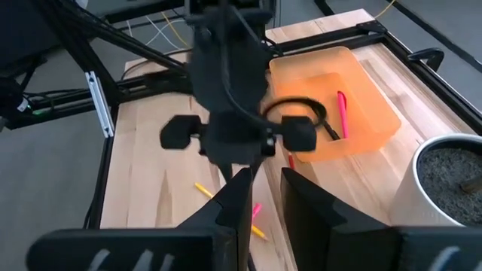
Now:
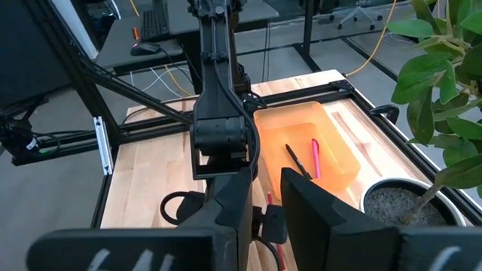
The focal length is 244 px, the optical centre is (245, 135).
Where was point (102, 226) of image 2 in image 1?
[107, 194]
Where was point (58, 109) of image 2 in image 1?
[58, 69]
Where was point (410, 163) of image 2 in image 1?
[455, 117]
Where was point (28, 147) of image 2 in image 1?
[19, 108]
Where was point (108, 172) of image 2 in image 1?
[108, 134]
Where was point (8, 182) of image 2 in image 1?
[20, 145]
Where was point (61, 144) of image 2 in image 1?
[55, 104]
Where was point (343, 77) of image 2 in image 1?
[372, 18]
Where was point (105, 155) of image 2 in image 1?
[103, 115]
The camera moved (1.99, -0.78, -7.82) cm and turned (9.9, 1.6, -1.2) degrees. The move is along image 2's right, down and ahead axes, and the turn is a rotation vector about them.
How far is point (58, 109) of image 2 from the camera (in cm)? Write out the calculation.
Match in image 1: (58, 69)
Lens distortion: small
With the camera's turn undone = (58, 69) rotated by (-9.9, -1.6, 1.2) degrees = (54, 108)
Disparity in x = 54 - 58 = -4 px, too small to triangulate
Depth ≈ 253.5 cm
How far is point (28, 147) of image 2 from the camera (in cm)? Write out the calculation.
Match in image 1: (19, 108)
Lens distortion: small
With the camera's turn undone = (19, 108) rotated by (-9.9, -1.6, 1.2) degrees = (8, 145)
Disparity in x = 8 - 28 = -20 px
Pixels from centre = 8 - 245 = -237 px
Depth = (focal length × move right - pixels from centre × move ahead) / disparity = (244 × 1.99 - (-237) × (-7.82)) / (-20) = (485.56 - 1853.34) / (-20) = -1367.78 / (-20) = 68.4 cm
